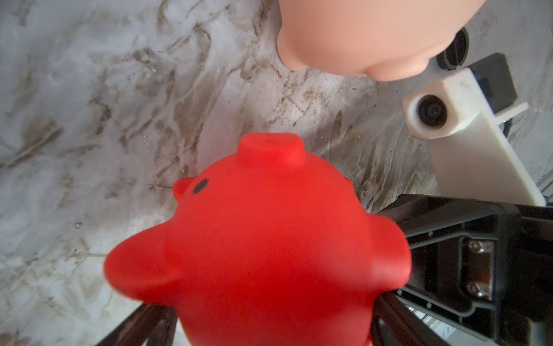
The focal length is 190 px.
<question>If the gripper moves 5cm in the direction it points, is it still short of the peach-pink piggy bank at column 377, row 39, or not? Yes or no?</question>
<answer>no</answer>
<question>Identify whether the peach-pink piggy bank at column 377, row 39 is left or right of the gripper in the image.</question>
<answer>right</answer>
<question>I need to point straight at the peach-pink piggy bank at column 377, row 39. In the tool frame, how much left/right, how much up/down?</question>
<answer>4.4cm right; 10.0cm up</answer>
